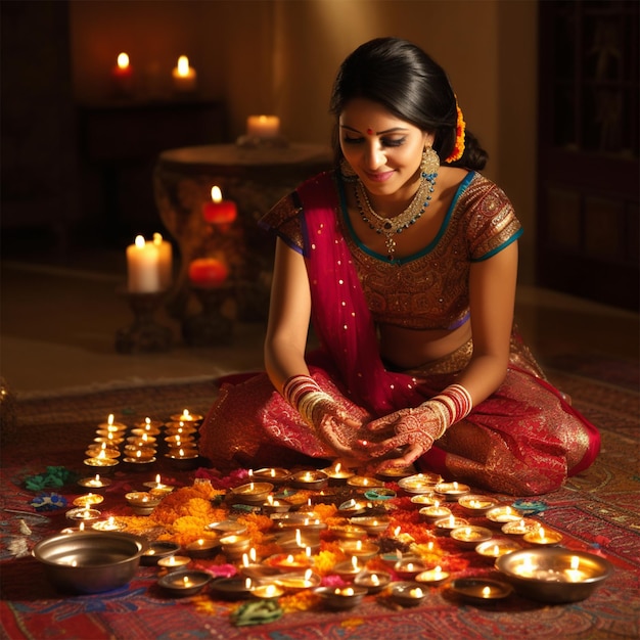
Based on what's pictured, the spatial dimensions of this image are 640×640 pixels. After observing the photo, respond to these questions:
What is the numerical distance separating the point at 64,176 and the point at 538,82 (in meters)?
2.59

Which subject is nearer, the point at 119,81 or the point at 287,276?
the point at 287,276

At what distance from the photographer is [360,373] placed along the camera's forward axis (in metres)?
3.01

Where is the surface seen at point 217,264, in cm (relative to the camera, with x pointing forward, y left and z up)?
(475, 39, 21)

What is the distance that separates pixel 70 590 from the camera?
2.20 m

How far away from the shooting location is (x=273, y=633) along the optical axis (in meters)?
2.02

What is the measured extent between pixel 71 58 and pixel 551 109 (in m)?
2.68

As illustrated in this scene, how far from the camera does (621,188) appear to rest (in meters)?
5.27

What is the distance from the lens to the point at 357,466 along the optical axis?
8.63ft

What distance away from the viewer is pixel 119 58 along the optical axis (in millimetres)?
7070

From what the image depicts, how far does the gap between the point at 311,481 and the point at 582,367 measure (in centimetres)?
174

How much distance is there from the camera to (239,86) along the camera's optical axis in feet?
24.3

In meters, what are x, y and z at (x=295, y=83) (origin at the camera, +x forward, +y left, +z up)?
(6.99, 0.13, 1.32)

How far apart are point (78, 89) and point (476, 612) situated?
5701 millimetres

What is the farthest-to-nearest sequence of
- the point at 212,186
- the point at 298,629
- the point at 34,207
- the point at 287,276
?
the point at 34,207 > the point at 212,186 > the point at 287,276 > the point at 298,629

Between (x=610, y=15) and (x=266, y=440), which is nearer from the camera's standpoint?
(x=266, y=440)

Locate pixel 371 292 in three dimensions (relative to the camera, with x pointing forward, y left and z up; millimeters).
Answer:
(2988, -123, 65)

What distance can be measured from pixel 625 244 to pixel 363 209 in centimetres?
264

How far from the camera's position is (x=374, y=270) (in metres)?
2.96

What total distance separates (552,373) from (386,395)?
1.30 meters

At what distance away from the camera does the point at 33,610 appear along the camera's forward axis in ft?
7.05

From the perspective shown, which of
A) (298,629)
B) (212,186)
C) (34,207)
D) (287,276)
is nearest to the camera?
(298,629)

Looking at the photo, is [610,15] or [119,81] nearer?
[610,15]
